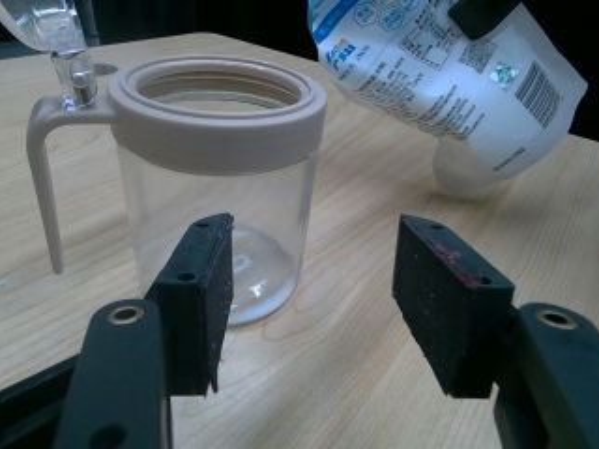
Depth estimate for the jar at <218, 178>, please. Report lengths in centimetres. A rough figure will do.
13 centimetres

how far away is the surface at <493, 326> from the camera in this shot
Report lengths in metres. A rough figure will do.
0.07 metres

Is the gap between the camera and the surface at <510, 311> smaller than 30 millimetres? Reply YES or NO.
NO

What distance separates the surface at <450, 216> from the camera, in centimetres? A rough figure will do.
27 centimetres

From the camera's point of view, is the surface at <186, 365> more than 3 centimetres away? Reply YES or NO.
YES

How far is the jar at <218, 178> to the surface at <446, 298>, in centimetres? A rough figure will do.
8 centimetres

